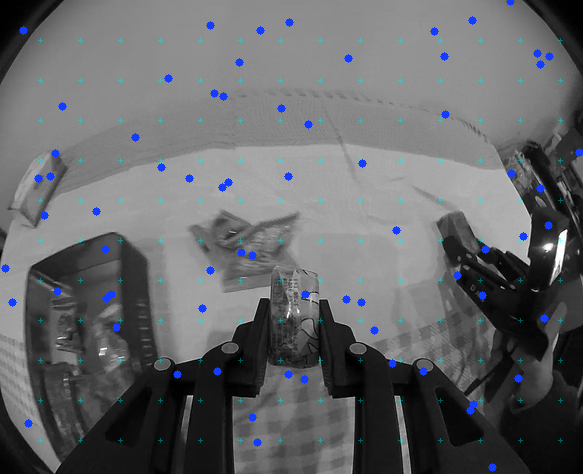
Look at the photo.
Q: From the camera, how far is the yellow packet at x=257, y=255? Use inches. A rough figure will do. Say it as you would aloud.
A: Seven inches.
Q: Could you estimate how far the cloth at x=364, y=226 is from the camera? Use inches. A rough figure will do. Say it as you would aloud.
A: Nine inches.
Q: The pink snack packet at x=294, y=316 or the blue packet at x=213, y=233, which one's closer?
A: The pink snack packet.
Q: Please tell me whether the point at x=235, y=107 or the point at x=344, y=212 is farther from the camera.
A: The point at x=235, y=107.
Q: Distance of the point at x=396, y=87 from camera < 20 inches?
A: Yes.
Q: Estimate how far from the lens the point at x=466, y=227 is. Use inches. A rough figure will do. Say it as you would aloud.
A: Eight inches.
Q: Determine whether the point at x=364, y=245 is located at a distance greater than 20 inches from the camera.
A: No.
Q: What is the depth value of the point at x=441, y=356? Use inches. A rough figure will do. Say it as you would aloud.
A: Seven inches.
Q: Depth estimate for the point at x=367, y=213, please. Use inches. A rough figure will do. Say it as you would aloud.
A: Ten inches.
